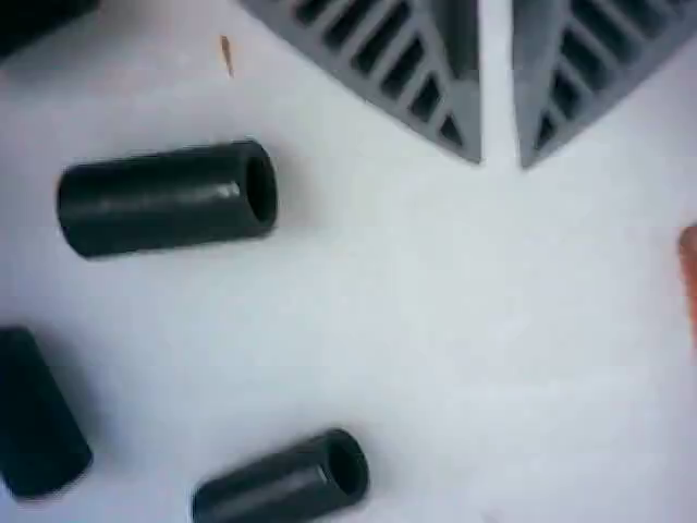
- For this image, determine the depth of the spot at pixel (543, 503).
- roughly 6.6 inches
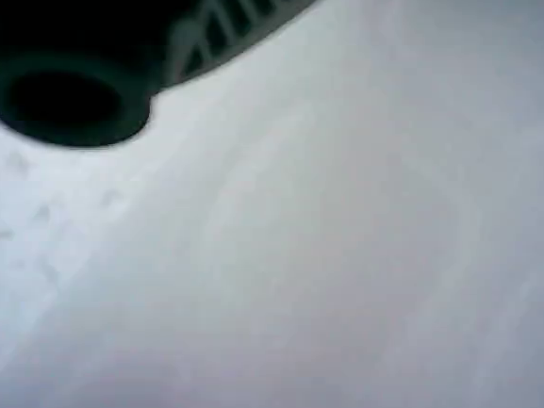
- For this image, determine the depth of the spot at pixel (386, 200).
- roughly 8.8 inches
